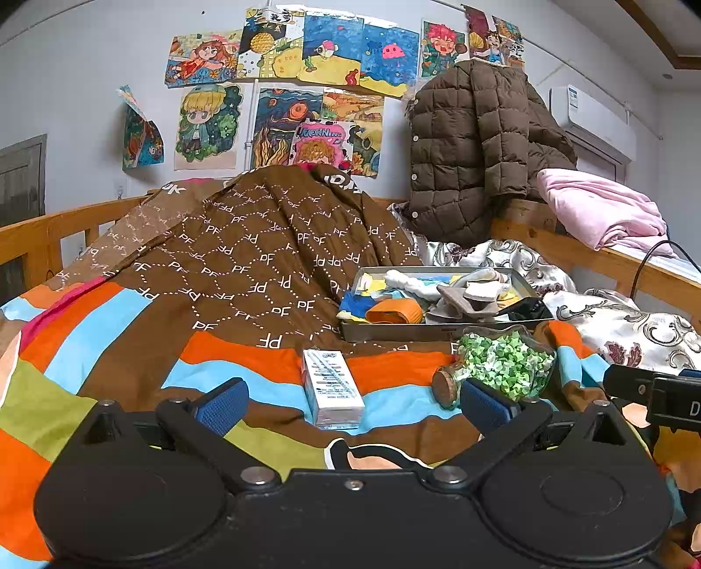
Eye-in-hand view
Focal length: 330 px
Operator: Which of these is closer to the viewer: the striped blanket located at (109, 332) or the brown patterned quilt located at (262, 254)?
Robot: striped blanket
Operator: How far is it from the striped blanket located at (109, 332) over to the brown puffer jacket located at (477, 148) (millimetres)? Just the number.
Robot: 1040
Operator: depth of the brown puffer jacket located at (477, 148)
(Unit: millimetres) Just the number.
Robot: 906
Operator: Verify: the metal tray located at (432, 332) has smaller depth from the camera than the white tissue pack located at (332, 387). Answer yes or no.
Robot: No.
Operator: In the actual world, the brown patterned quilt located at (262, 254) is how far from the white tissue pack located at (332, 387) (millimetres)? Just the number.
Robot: 405
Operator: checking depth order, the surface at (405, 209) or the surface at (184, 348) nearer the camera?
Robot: surface at (184, 348)
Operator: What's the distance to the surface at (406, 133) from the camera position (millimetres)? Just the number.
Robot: 1284
